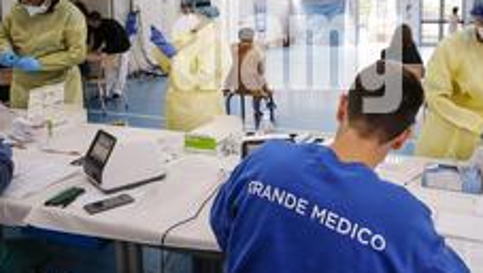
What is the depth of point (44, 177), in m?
2.127
